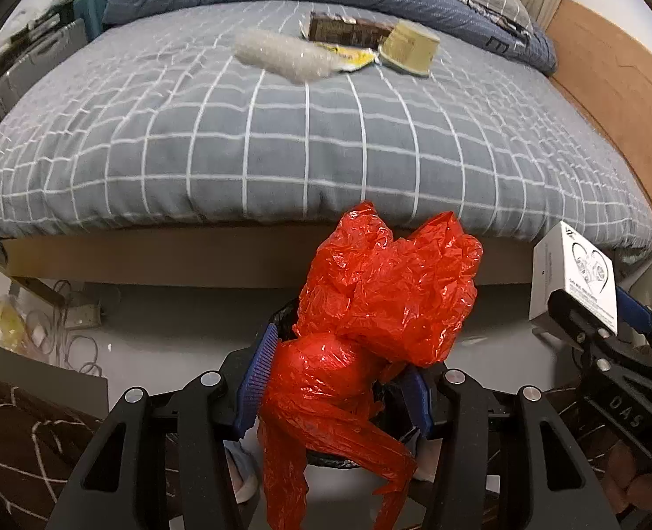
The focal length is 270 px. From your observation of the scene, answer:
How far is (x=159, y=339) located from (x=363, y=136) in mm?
655

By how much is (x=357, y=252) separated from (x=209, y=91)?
0.232 metres

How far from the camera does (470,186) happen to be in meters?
0.228

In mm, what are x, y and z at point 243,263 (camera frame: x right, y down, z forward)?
(-106, -2, 339)

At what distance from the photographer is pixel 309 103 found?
0.213m

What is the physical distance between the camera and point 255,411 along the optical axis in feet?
0.253

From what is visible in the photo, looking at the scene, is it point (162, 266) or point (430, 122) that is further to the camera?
point (162, 266)

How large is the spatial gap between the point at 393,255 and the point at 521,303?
37.66 inches

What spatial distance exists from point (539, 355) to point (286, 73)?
3.420ft

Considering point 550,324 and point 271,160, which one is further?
point 271,160

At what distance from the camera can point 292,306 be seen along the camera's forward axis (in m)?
0.403

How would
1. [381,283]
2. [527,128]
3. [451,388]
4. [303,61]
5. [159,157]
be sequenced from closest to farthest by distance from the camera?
[451,388], [381,283], [159,157], [303,61], [527,128]

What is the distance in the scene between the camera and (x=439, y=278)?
8.4 centimetres

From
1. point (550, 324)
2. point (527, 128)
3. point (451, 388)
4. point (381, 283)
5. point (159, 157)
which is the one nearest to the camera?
point (451, 388)

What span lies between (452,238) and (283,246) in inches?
9.31

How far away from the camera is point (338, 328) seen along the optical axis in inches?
3.60

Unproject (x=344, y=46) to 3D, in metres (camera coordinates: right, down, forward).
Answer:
(0.027, -0.348, 0.327)

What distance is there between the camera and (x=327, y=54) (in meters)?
0.237

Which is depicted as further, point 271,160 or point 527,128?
point 527,128

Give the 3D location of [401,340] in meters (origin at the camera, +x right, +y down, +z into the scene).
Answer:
(0.023, 0.022, 0.077)

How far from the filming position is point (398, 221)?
24.1 centimetres

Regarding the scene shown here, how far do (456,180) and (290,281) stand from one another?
266 mm

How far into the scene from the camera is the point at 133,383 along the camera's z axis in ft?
1.690
